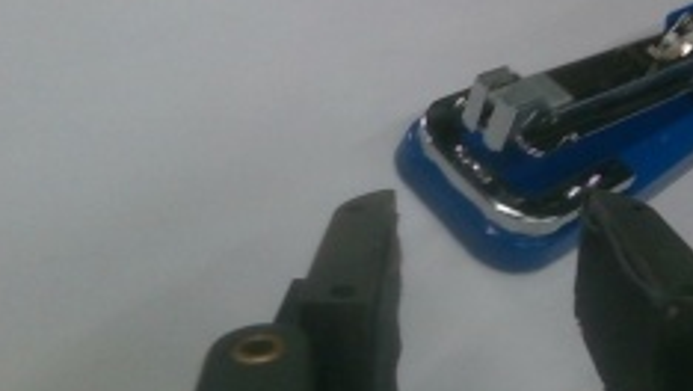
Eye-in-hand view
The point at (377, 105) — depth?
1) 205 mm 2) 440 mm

1

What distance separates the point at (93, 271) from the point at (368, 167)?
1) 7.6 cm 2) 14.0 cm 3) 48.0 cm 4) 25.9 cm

1

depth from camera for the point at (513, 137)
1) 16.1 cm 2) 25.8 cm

1

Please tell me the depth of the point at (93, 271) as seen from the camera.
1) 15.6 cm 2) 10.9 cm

1

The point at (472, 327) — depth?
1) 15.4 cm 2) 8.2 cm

1

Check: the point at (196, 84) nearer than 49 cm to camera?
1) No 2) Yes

2

